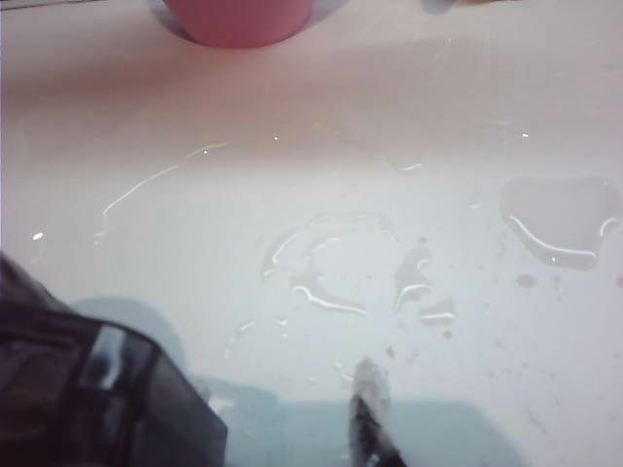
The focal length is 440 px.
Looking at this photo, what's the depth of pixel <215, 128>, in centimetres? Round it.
22
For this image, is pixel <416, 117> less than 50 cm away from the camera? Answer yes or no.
Yes.
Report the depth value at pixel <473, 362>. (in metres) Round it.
0.13
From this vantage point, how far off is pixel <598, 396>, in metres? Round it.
0.12
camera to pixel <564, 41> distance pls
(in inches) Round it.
9
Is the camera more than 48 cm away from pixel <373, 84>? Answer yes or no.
No.
